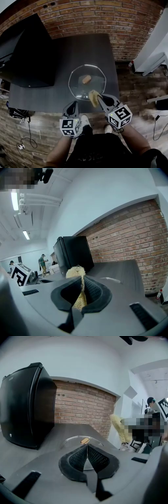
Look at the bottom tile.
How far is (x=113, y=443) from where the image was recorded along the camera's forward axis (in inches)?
39.51

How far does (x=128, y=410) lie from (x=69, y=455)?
4.433 feet

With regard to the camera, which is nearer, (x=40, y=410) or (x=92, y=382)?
(x=40, y=410)

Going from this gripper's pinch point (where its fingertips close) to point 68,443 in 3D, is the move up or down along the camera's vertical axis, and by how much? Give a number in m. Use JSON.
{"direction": "down", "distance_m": 0.124}

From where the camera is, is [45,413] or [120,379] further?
[120,379]

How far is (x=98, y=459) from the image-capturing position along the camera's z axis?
0.227 ft

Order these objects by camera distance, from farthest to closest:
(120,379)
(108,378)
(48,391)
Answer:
(120,379) > (108,378) > (48,391)

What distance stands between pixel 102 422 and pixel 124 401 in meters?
0.669

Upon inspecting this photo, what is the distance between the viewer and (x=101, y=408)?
915 millimetres

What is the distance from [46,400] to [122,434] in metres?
0.481

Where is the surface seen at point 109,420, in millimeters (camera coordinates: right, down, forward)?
(584, 19, 1041)

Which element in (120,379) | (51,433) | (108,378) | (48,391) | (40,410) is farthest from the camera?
(120,379)

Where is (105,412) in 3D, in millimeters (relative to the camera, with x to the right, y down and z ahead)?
(442, -160, 960)

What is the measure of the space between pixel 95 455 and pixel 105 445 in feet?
1.170

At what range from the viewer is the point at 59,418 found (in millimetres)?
754

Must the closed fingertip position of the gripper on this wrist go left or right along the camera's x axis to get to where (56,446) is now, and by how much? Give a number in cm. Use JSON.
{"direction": "left", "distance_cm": 20.3}

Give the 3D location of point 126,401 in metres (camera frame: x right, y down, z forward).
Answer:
(0.935, -0.418, 0.832)

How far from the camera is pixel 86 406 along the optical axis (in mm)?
829

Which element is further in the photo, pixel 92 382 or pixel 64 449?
pixel 92 382

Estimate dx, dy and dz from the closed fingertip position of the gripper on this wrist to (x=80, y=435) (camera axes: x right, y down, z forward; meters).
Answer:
(-0.053, 0.103, 0.383)

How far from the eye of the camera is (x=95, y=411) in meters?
0.895

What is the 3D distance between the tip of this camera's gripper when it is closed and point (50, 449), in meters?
0.298

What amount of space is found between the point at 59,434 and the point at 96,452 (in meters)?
0.471

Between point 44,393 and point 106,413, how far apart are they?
103.4 cm

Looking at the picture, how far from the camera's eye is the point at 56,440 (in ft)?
1.179

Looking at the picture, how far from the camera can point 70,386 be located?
68.2 centimetres

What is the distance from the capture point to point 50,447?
272mm
